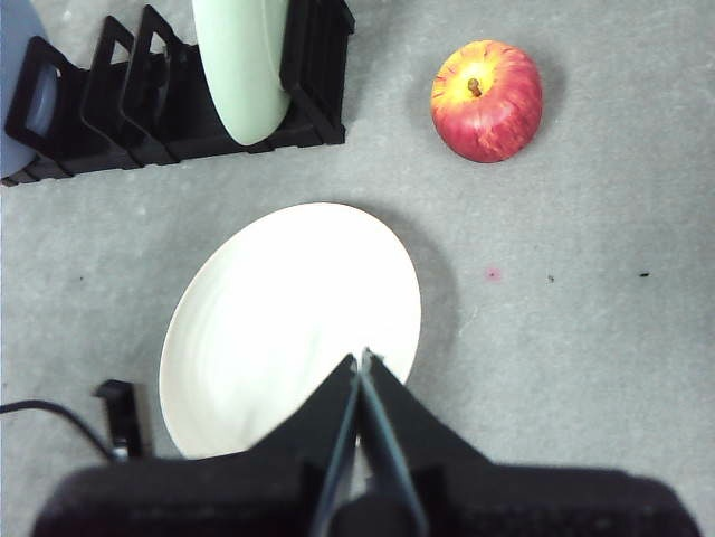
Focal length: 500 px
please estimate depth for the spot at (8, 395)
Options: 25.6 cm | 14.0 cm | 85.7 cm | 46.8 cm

46.8 cm

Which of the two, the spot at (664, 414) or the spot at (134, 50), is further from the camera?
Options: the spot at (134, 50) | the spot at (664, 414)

the spot at (134, 50)

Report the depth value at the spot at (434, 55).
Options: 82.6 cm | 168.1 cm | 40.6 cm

40.6 cm

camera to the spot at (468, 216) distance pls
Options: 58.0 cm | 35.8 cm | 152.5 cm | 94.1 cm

35.8 cm

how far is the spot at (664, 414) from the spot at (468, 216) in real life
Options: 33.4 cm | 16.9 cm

16.9 cm

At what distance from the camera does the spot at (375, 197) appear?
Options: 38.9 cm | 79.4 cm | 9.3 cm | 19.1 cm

38.9 cm

